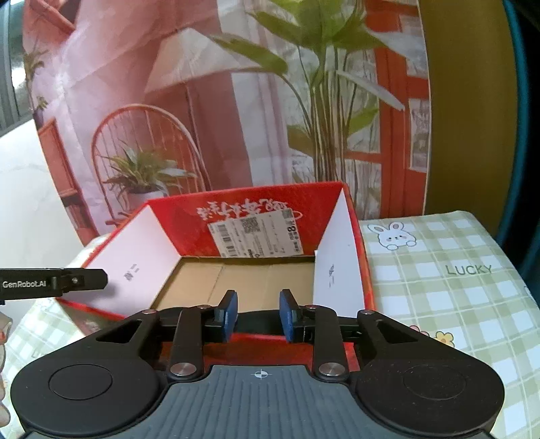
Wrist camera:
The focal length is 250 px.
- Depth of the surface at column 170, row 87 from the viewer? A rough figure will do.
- About 488 mm.
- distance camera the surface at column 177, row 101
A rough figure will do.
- About 507 mm.
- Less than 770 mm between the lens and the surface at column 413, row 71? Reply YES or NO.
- YES.
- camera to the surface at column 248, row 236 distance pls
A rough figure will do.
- About 383 mm.
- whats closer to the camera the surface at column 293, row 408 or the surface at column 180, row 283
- The surface at column 293, row 408.
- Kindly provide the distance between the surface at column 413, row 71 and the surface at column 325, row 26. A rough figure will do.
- About 184 mm.
